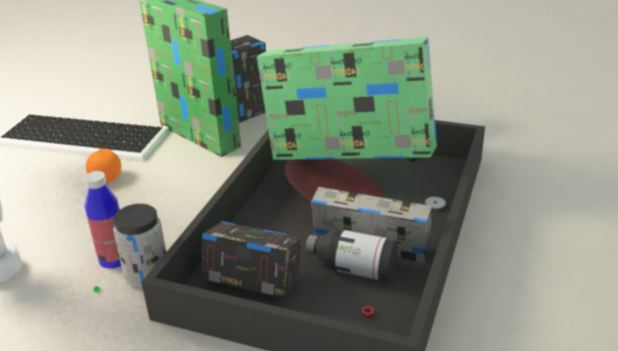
[INFO] sensor-to-jar @ <138, 240> distance: 103.4 centimetres
[INFO] sensor-to-gear @ <435, 204> distance: 123.8 centimetres
[INFO] sensor-to-spot at pixel <508, 299> distance: 104.3 centimetres
[INFO] sensor-to-box @ <349, 100> distance: 119.5 centimetres
